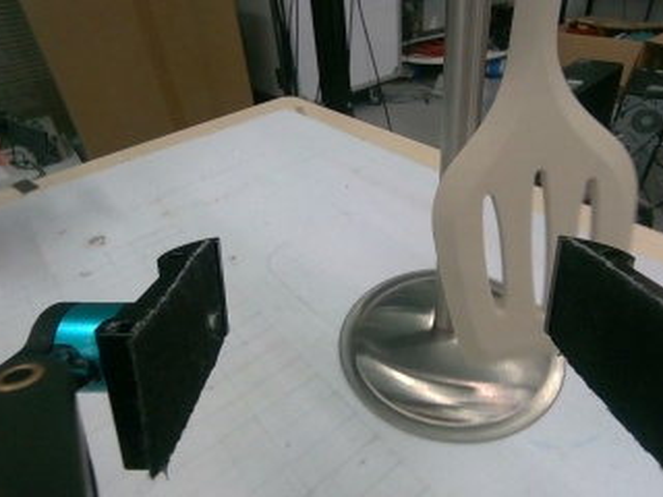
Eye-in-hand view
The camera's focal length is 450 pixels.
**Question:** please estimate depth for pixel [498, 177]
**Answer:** approximately 15.4 centimeters

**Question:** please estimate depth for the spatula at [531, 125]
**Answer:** approximately 14.9 centimeters

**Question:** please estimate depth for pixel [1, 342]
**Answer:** approximately 35.4 centimeters

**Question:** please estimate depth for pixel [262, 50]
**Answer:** approximately 235.3 centimeters

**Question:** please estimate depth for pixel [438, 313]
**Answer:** approximately 29.9 centimeters

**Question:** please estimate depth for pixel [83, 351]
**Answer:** approximately 7.3 centimeters

